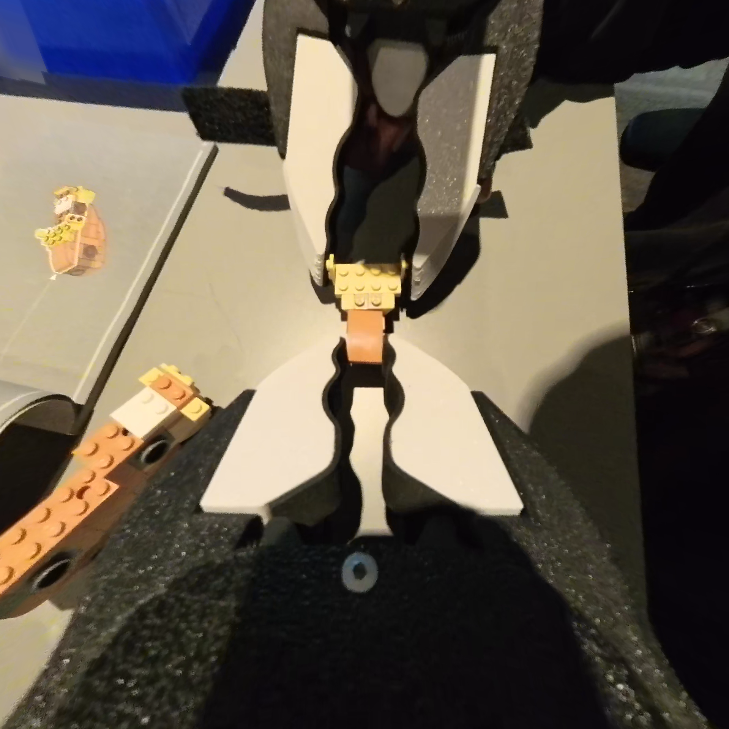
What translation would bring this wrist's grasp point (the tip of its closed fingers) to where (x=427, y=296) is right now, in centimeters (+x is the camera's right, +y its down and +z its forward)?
(3.7, -2.8, 3.0)

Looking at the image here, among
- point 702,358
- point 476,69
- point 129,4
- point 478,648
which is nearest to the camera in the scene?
point 478,648

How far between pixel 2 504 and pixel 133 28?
0.936ft

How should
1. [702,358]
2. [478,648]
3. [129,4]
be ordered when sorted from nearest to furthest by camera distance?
1. [478,648]
2. [702,358]
3. [129,4]

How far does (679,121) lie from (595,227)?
0.876 feet

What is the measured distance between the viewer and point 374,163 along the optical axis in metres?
0.17

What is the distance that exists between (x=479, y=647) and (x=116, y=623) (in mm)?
54

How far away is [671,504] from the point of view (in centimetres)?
14.9

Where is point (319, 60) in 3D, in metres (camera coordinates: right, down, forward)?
(-0.017, -0.117, 0.117)

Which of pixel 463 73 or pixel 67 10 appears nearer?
pixel 463 73

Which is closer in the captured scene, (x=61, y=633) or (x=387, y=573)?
(x=387, y=573)

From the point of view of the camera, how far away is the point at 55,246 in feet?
0.59

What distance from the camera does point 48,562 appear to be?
107 mm

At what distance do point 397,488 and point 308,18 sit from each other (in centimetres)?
16.4

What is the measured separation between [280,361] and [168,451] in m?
0.06

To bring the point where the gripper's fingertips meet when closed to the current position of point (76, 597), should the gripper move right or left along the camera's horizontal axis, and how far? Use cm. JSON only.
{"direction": "left", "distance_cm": 12.0}

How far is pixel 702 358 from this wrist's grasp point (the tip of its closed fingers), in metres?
0.17

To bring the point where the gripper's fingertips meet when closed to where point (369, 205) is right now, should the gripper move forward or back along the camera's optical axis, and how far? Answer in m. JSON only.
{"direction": "forward", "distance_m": 0.050}

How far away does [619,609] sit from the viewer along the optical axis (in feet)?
0.16

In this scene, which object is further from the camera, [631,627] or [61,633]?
[61,633]

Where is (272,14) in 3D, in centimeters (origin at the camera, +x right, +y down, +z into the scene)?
(-3.4, -13.0, 11.4)

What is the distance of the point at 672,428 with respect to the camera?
0.16m

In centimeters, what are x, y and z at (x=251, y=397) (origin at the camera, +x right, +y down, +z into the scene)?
(-3.4, 1.0, 9.1)

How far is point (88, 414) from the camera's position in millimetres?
150

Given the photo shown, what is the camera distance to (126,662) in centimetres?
4.0

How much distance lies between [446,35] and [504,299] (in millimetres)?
114

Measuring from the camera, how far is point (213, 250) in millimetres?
183
